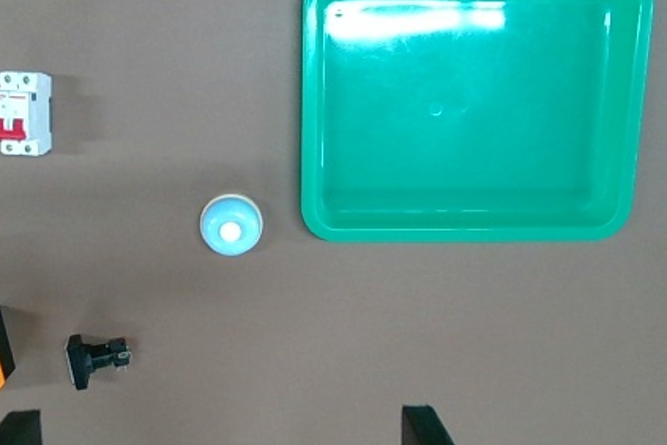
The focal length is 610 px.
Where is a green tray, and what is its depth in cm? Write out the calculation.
Pixel: (473, 98)
Edges: (303, 104), (642, 104)
Size in pixels = 642 - 303 = 339 px
Actual size ~ 33.2 cm
Depth = focal length * actual size / size in pixels = 610 * 33.2 / 339 = 59.7 cm
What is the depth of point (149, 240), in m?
0.64
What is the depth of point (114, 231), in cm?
64.1
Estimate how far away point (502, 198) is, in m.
0.63
